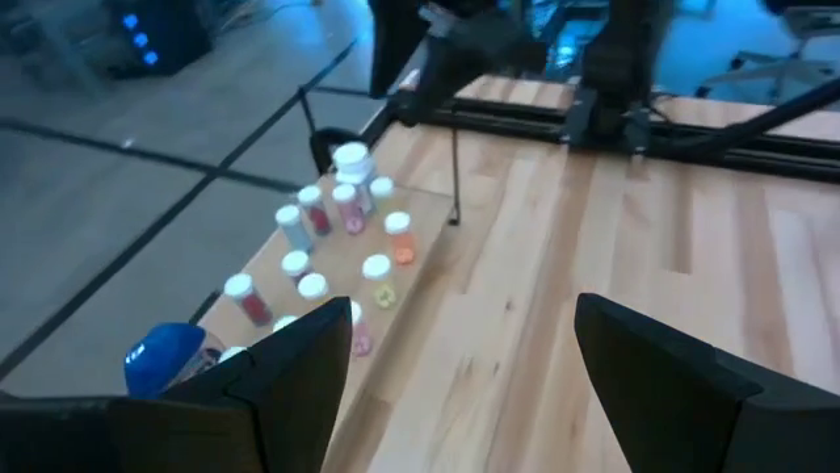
does the gripper need to shift left to line up with the bottles near column 351, row 213
Answer:
yes
Measured only along the gripper's pointing direction, how far away from the fingertips is the bottles near column 351, row 213? Reply in plain English.
Answer:
The along-axis distance from the fingertips to the bottles near column 351, row 213 works out to 39.4 cm.
